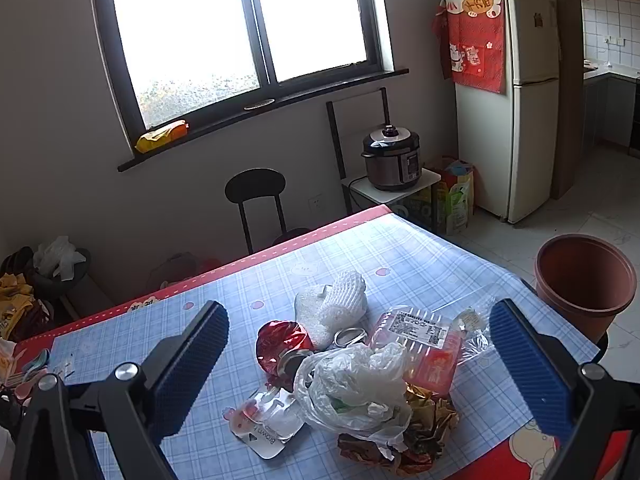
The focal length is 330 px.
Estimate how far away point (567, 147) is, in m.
1.868
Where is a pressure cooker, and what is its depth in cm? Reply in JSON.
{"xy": [390, 150], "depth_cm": 144.5}
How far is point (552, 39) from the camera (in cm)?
141.5
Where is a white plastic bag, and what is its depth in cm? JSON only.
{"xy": [352, 391], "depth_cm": 34.1}
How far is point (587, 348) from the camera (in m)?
0.390
